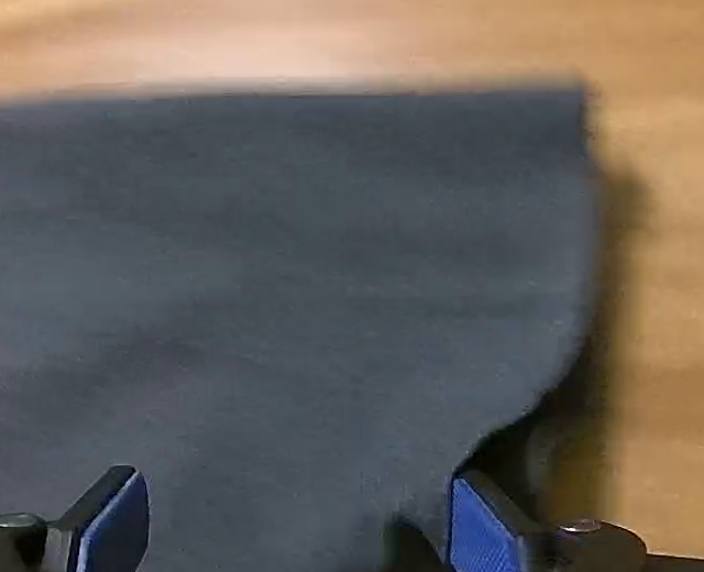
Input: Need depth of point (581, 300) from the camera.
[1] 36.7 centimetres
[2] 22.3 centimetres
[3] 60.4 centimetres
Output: 2
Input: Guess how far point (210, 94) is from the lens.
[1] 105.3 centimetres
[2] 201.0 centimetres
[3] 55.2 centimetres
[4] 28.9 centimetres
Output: 4
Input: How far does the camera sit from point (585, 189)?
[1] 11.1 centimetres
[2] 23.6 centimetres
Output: 2
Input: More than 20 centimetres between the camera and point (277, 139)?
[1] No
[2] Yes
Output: 2
